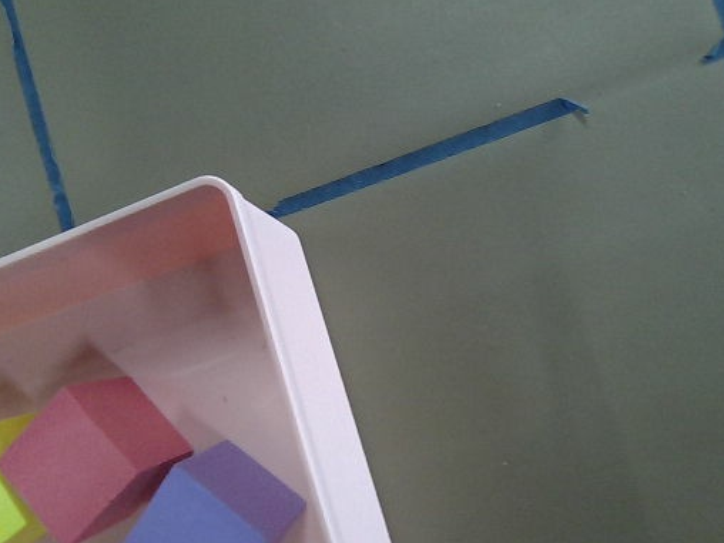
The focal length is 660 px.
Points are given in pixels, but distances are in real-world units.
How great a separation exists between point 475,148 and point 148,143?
0.20 meters

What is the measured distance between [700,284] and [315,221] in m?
0.21

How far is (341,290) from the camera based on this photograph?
37.9 centimetres

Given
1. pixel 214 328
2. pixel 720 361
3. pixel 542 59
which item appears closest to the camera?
pixel 720 361

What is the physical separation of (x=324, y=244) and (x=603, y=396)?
175mm

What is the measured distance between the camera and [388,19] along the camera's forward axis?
0.38 meters

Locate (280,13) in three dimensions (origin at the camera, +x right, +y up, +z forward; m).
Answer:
(-0.048, 0.153, 0.396)

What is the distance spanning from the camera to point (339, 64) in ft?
1.27

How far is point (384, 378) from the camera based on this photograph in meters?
0.37

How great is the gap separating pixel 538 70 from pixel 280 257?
17.2 centimetres

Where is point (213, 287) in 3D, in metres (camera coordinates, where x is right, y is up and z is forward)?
(-0.089, -0.009, 0.396)

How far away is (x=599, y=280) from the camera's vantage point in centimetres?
34.6

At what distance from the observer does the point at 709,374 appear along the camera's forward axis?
0.33 metres

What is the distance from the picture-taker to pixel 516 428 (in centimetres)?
35.2

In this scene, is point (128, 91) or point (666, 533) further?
point (128, 91)

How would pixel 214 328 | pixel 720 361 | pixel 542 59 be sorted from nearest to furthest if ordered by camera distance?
1. pixel 720 361
2. pixel 542 59
3. pixel 214 328

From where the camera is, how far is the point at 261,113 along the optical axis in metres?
0.40

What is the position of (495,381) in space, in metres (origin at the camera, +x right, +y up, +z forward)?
(0.073, -0.060, 0.356)

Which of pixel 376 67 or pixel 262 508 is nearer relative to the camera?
pixel 262 508

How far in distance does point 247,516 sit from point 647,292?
0.23 meters

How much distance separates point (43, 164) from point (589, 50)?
0.34m

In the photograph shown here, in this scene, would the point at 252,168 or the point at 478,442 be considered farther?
the point at 252,168

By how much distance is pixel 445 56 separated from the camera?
37.1 cm
